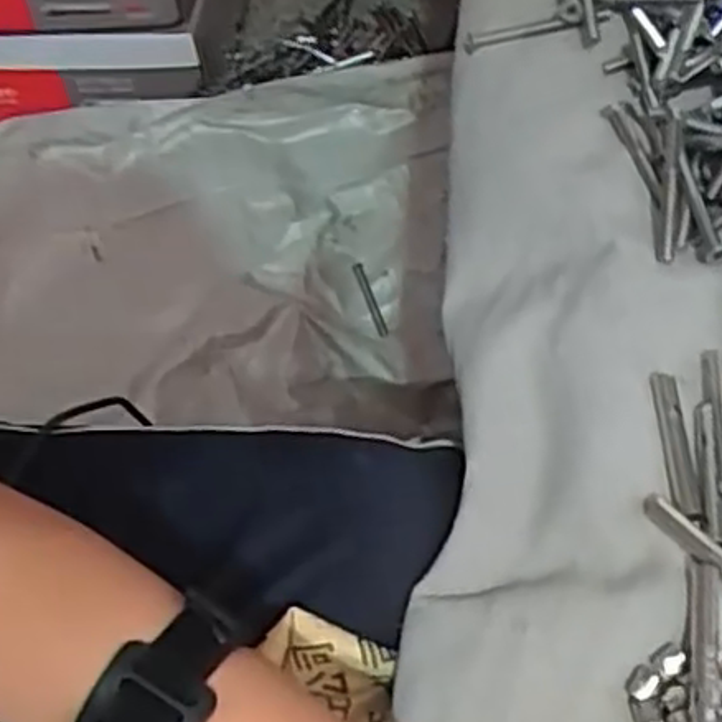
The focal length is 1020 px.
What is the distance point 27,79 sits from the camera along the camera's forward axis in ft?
3.721

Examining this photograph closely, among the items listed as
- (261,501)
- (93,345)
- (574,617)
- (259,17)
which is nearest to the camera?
(574,617)

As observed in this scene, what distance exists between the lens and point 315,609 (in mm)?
412

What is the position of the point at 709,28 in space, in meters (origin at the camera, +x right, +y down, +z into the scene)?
(0.191, -0.181, 0.554)

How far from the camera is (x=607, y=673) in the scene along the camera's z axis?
1.227 ft

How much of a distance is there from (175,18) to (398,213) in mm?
318

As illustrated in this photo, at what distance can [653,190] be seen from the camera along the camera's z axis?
50.2 cm

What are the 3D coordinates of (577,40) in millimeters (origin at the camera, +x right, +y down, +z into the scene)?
(123, -180, 574)

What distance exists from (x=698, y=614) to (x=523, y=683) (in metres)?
0.070

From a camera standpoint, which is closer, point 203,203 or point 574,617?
point 574,617

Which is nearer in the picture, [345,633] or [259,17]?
[345,633]

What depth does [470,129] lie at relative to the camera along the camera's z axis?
578 mm

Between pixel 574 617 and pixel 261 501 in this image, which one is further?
pixel 261 501

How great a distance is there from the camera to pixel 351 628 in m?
0.410

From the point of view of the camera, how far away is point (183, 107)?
3.462 ft

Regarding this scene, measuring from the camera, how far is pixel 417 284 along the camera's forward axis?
0.964m

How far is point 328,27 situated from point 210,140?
1.051 feet

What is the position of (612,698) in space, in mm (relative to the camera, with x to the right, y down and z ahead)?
(93, 125, 371)

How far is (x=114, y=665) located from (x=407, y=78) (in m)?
0.859

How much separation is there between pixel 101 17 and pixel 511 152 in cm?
66.8

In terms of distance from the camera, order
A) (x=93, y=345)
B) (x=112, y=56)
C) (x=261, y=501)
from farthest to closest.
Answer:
(x=112, y=56)
(x=93, y=345)
(x=261, y=501)

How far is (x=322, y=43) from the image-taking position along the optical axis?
4.048 ft

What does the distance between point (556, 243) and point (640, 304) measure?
0.186 feet
